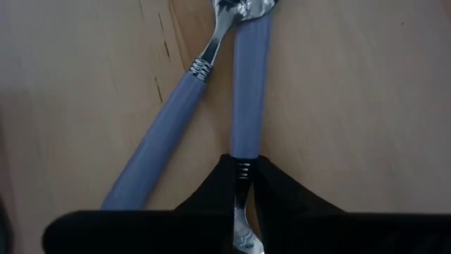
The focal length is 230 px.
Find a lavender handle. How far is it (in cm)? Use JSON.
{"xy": [135, 183], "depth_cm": 9.1}
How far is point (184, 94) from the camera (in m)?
0.090
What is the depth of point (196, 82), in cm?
9.1
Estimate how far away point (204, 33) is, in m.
0.095
